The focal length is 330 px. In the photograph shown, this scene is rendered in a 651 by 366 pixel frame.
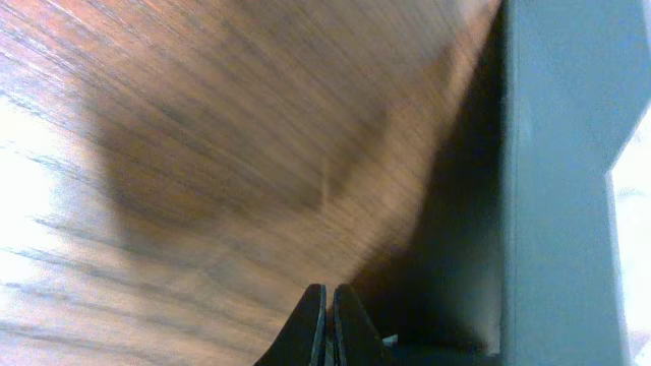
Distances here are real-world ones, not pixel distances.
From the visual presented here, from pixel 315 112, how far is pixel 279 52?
2.2cm

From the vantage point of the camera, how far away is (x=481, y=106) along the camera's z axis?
15.5cm

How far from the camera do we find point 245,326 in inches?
4.90

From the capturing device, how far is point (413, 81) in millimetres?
128

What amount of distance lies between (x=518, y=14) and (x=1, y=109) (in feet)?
0.582

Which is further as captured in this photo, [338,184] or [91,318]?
[338,184]

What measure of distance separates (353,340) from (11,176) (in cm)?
8.4

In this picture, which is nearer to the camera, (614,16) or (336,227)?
(336,227)

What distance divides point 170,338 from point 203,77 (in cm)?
8.5

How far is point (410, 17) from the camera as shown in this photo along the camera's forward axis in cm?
11.7

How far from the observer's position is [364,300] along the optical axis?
0.156 m

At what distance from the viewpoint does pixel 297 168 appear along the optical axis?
0.113 metres

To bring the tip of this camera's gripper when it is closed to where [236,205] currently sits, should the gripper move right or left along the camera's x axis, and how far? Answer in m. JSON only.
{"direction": "left", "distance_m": 0.028}

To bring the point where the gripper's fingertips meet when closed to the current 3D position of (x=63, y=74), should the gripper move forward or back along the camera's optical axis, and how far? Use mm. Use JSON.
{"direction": "back", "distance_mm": 22}

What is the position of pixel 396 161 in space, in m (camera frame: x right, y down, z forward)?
(0.028, -0.009, 0.137)

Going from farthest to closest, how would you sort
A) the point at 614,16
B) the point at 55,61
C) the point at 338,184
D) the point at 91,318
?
1. the point at 614,16
2. the point at 338,184
3. the point at 91,318
4. the point at 55,61

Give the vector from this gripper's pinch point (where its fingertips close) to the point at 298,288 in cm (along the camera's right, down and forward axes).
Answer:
(-1.1, 0.8, 3.7)

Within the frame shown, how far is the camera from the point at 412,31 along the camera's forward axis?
0.120 metres

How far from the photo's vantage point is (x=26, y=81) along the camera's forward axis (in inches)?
2.78

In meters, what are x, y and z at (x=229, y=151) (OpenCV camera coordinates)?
(-0.030, -0.009, 0.099)

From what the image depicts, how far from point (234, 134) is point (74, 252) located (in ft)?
0.171

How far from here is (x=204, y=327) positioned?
0.115 m

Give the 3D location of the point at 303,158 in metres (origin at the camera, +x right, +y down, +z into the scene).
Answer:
(-0.008, -0.009, 0.113)

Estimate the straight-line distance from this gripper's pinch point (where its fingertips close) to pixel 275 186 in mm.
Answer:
40

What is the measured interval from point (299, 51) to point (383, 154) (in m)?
0.053

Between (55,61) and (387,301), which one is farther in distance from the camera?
(387,301)

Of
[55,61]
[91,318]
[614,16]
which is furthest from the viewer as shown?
[614,16]
